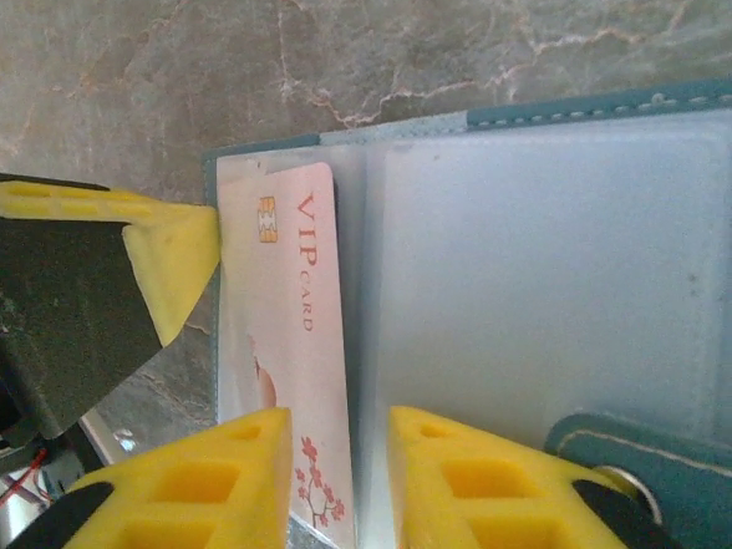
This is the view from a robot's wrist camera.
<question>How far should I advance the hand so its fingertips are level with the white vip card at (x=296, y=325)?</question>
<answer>Around 3.0 centimeters to go.</answer>
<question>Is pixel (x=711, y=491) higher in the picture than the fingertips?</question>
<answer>No.</answer>
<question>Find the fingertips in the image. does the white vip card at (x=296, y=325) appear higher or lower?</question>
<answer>The white vip card at (x=296, y=325) is higher in the image.</answer>
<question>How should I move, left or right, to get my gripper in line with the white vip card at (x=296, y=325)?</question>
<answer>Easy: left.</answer>
